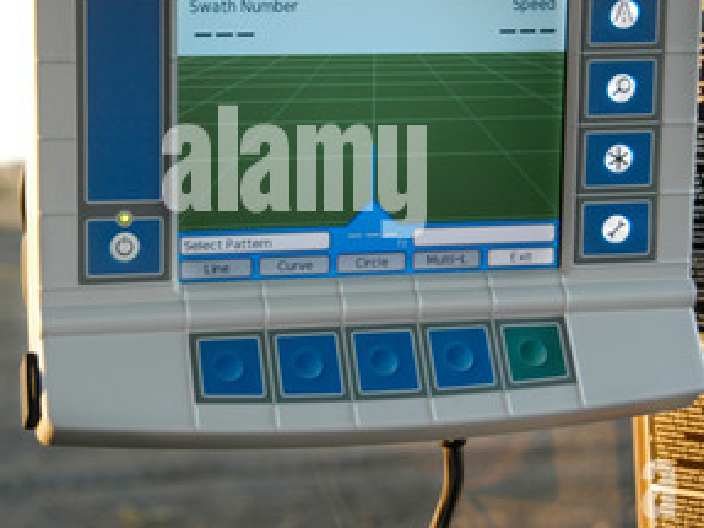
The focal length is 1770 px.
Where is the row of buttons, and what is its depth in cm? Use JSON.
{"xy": [378, 359], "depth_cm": 78.5}
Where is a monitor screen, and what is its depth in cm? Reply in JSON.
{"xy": [366, 126], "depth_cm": 78.7}
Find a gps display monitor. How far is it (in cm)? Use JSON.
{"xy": [359, 165], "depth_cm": 78.9}
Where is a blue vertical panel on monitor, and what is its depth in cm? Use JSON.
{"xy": [123, 94], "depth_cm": 76.8}
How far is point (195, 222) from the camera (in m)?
0.782
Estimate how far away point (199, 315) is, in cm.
77.9
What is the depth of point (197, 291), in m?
0.782
